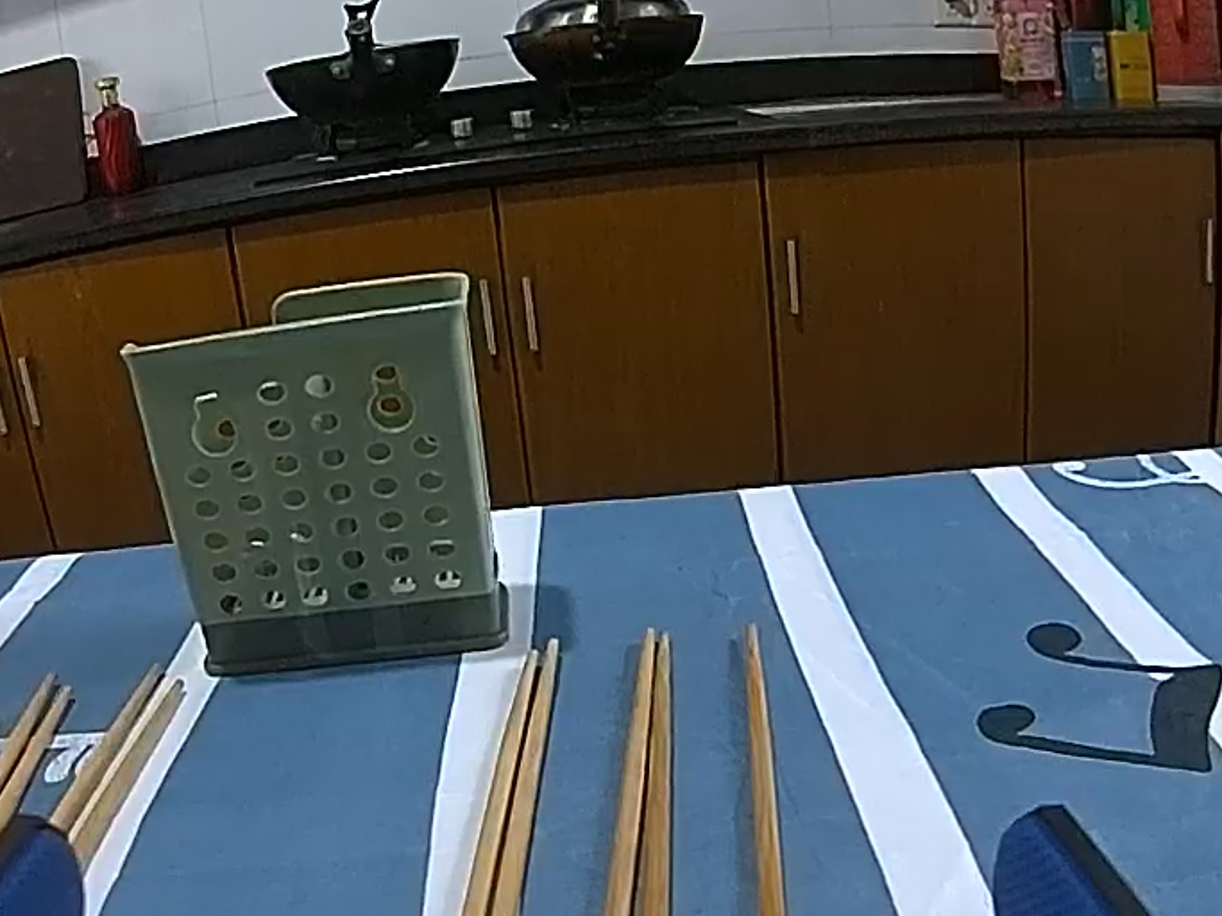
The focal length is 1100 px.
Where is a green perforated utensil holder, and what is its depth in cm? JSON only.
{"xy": [313, 448], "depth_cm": 41.3}
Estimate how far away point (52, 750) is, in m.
0.401
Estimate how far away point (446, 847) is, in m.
0.328
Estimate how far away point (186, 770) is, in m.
0.382
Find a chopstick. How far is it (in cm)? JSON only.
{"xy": [761, 739], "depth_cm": 35.7}
